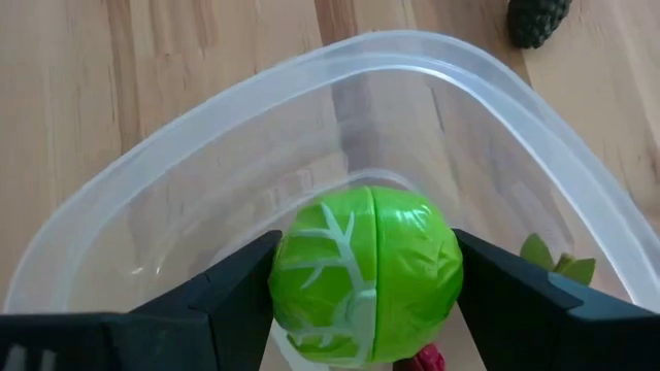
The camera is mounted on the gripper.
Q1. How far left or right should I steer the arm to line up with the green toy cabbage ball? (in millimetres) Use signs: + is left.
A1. 4

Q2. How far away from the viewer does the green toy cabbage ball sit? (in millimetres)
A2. 74

